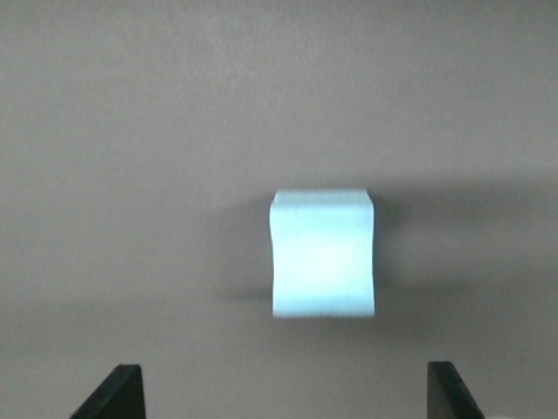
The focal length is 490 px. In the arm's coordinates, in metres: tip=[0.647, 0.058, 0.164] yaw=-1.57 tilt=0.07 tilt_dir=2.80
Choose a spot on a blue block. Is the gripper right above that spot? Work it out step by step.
Blue block: pixel (323, 253)
Where the gripper would land: (303, 292)
Offset right in the image ≈ 0.011 m
Offset up in the image ≈ 0.022 m
Image right, in the arm's axes = (cos(yaw), sin(yaw)) = (cos(-1.57), sin(-1.57)) = (0.001, -1.000)
Image up, in the arm's axes = (-sin(yaw), cos(yaw)) = (1.000, 0.001)
Move = offset right × image right + offset up × image up = 0.011 × (0.001, -1.000) + 0.022 × (1.000, 0.001) = (0.022, -0.011) m
Goal = tip + move = (0.647, 0.058) + (0.022, -0.011) = (0.669, 0.047) m
Distance to move = √(0.022² + (-0.011)²) = 0.025 m
Lined up (within 0.02 m)? 0.025 ≥ 0.02, so no
